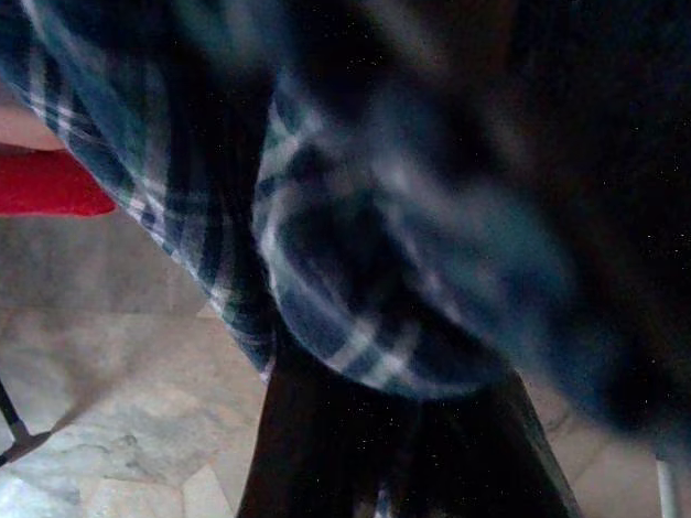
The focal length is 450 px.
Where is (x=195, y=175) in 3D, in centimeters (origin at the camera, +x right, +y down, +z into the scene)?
(-2.2, -1.2, 6.5)

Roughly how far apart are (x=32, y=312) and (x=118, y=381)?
20.6 cm

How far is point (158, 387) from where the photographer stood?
0.772m

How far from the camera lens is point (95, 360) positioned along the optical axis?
792 millimetres

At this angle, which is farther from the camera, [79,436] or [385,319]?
[79,436]

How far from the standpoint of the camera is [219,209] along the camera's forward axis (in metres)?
0.067

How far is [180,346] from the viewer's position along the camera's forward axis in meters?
0.753

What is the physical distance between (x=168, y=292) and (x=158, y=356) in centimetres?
11.6

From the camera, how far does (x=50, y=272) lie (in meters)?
0.790

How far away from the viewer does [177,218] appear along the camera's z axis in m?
0.067

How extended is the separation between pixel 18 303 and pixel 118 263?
0.230 meters

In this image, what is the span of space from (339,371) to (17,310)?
96.5 cm

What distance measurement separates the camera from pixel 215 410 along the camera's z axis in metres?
0.757

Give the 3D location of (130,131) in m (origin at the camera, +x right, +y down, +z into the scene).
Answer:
(-0.030, -0.018, 0.063)

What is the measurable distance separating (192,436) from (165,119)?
0.819m

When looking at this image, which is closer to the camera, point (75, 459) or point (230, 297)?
point (230, 297)

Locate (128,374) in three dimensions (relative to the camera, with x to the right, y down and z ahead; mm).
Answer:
(-381, 202, 781)

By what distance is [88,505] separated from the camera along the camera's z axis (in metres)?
0.834

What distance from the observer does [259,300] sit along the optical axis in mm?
72

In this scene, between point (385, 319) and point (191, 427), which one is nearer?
point (385, 319)

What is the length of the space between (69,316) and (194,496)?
388 millimetres
